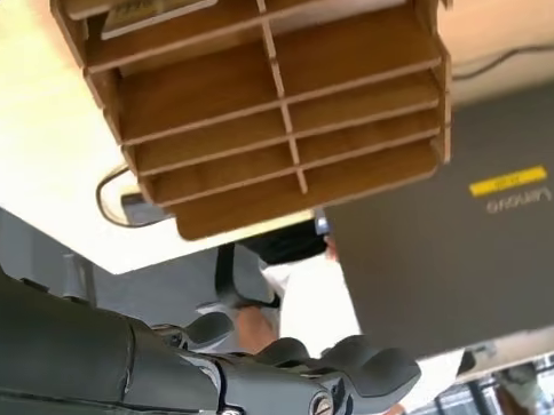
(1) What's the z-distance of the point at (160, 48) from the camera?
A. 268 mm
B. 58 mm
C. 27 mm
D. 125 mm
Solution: A.
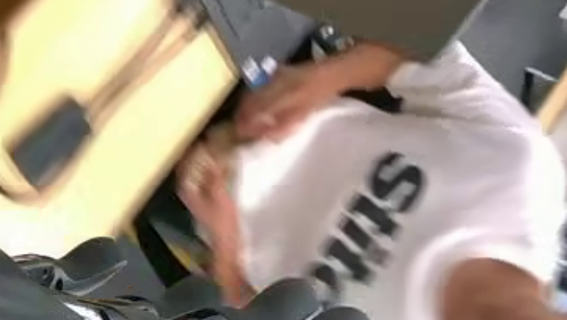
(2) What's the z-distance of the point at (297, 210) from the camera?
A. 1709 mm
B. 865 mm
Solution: B.
